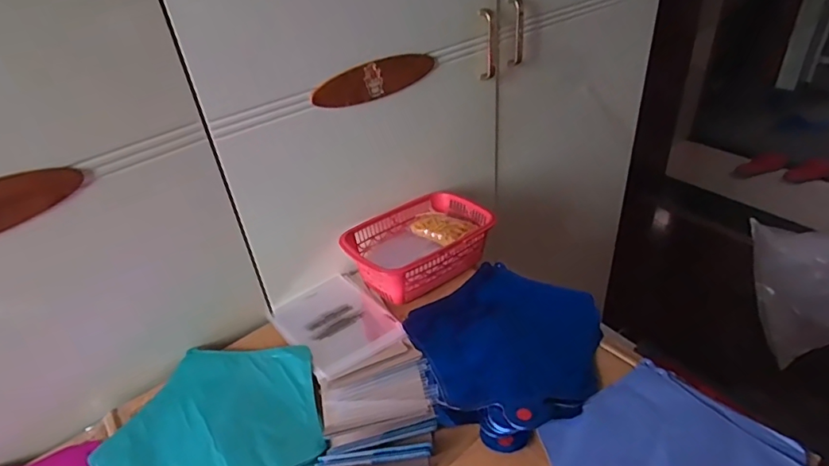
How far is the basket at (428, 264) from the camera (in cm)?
75.3
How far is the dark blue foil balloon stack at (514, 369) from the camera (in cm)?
62.4
